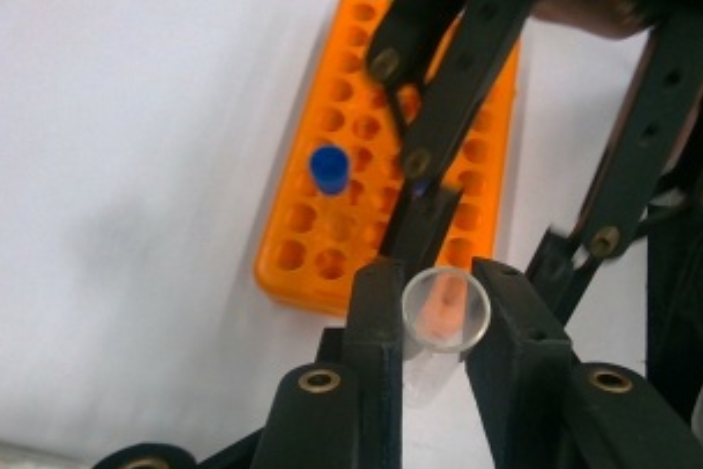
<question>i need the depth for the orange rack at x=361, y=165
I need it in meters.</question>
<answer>It's roughly 0.297m from the lens.</answer>
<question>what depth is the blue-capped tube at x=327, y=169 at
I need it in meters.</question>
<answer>Roughly 0.196m from the viewpoint.</answer>
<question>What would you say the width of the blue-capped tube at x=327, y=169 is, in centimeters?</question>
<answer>Around 1.4cm, I'd say.</answer>
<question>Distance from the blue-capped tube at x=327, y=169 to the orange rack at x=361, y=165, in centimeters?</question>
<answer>Around 10.5cm, point to point.</answer>
